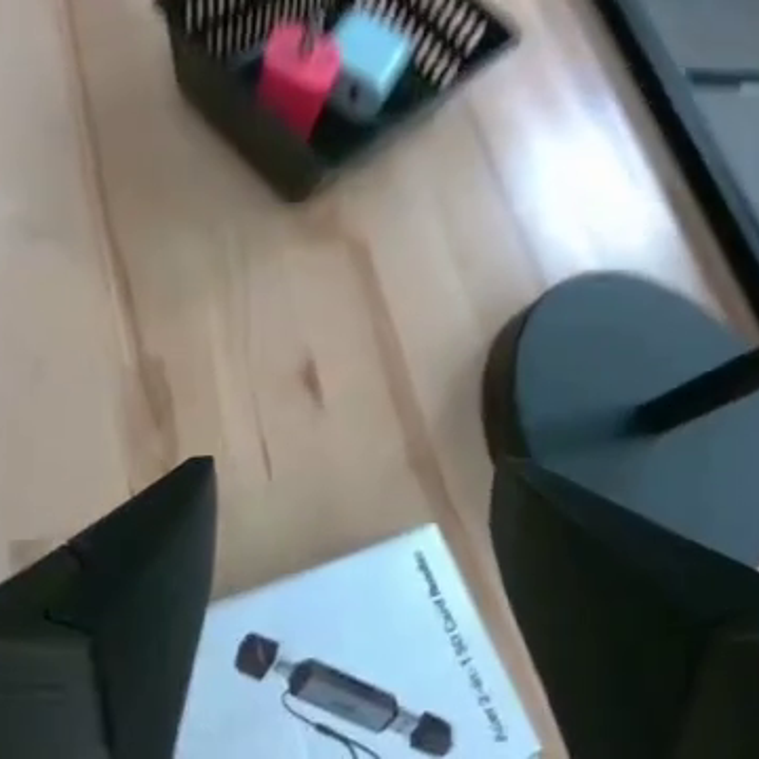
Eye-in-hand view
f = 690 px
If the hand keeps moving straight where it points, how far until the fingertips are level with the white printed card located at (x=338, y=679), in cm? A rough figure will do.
Moving straight along its axis, the tool tip reaches the level of the white printed card located at (x=338, y=679) after 8cm.
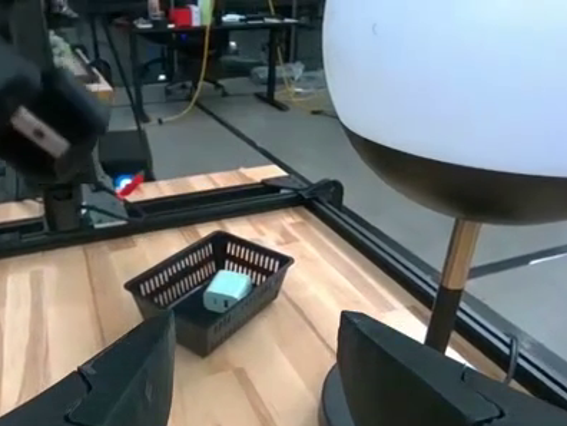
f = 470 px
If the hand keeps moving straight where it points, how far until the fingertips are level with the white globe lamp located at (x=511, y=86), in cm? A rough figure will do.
Moving straight along its axis, the tool tip reaches the level of the white globe lamp located at (x=511, y=86) after 10cm.
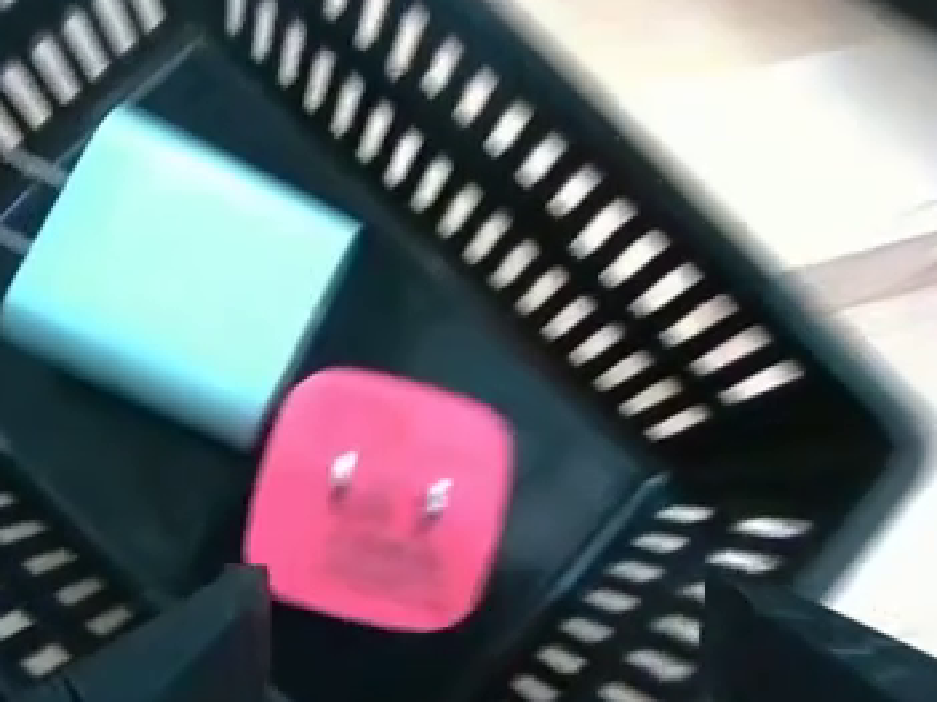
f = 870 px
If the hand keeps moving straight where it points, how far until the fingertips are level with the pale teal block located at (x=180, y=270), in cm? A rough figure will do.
Moving straight along its axis, the tool tip reaches the level of the pale teal block located at (x=180, y=270) after 5cm.
